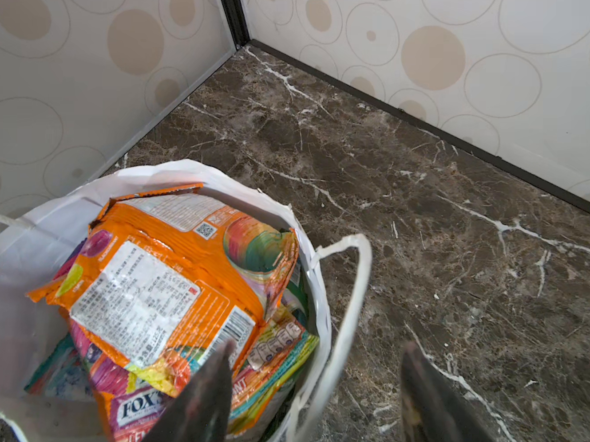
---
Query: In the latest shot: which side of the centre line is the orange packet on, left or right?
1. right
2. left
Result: 2
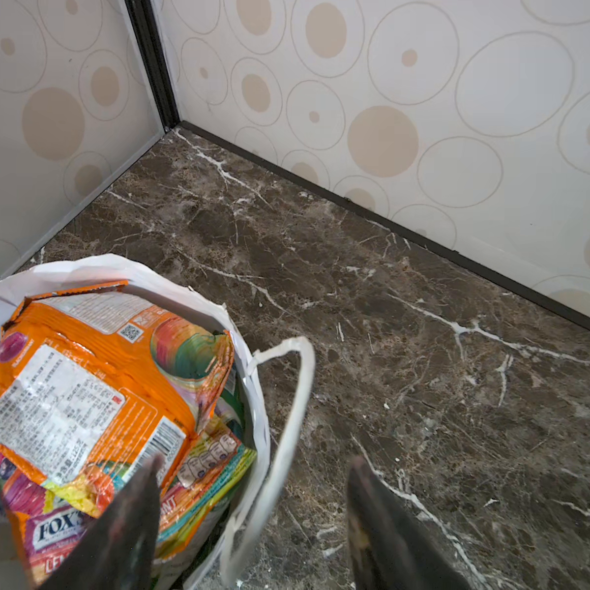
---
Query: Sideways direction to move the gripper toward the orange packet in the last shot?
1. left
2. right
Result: 1
